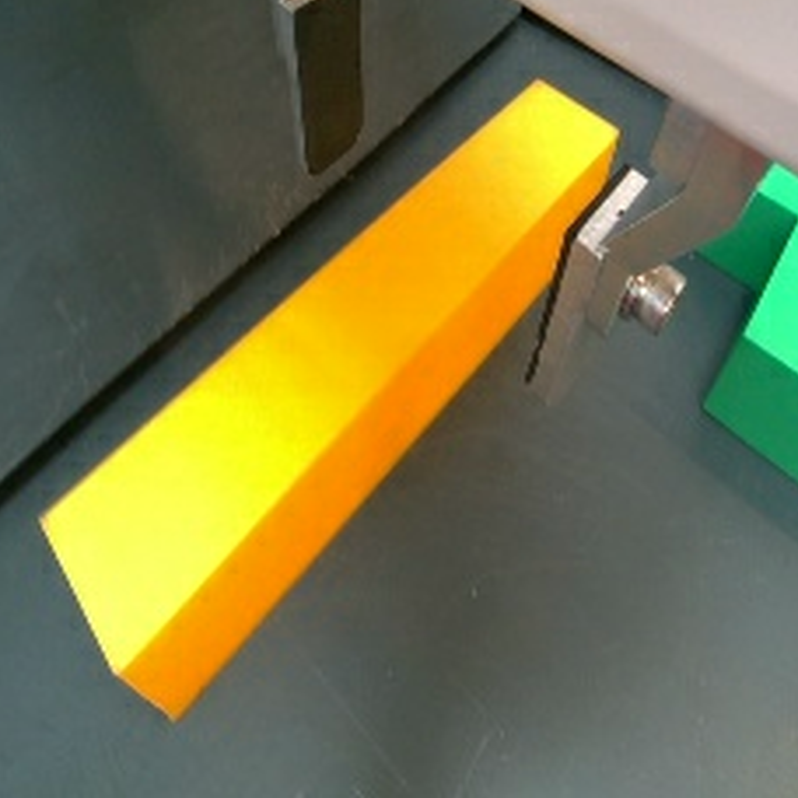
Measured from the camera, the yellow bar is 12.5 centimeters away.
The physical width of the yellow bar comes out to 5.3 centimeters.
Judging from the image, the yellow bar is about 19.6 centimeters long.
